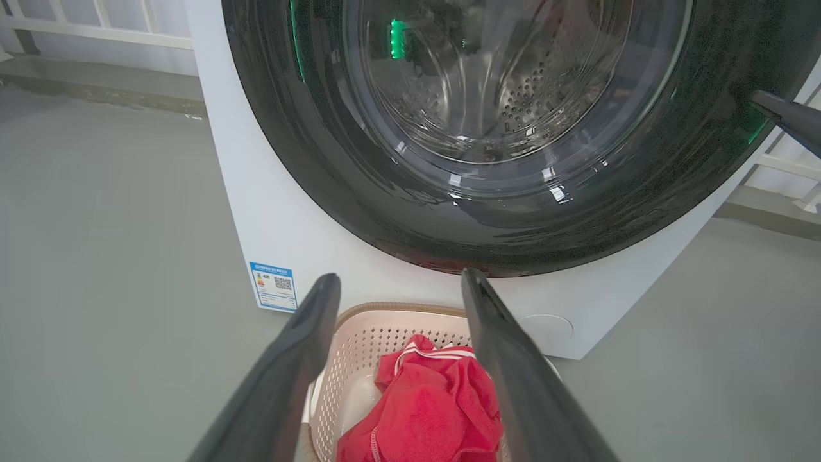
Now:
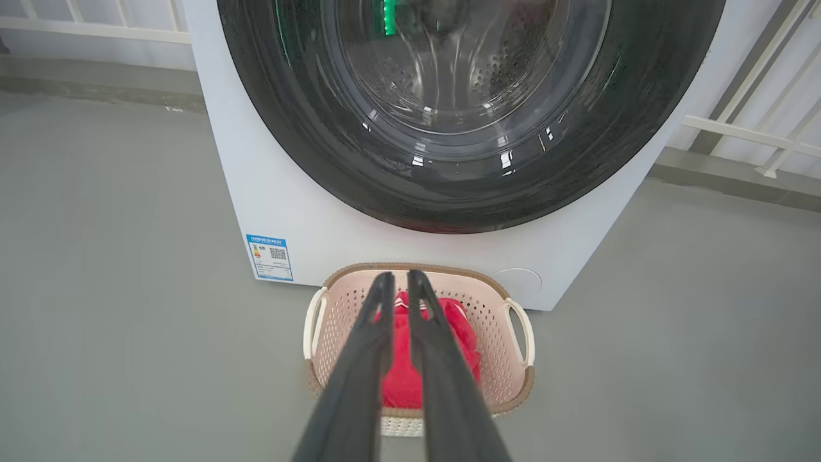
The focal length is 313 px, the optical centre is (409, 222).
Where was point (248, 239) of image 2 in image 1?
[252, 266]
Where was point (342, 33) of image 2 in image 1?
[363, 44]
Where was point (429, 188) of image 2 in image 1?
[455, 224]
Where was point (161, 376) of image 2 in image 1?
[144, 413]
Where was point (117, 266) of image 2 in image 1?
[114, 282]
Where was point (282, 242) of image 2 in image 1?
[288, 272]
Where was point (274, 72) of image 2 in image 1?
[282, 86]
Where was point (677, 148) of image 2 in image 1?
hidden
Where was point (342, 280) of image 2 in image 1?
[351, 321]
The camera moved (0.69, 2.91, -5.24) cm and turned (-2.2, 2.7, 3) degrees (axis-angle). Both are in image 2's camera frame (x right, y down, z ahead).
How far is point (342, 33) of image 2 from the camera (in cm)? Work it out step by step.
Match in image 1: (363, 44)
Lens distortion: small
Without the rotation = (363, 44) rotated by (2.2, -2.7, -3) degrees = (337, 29)
Disparity in x = 337 − 342 = -5 px, too small to triangulate
Estimated depth ≈ 32.6 cm
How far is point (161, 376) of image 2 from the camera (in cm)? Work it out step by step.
Match in image 1: (144, 413)
Lens distortion: too large to triangulate
Estimated depth ≈ 42.5 cm
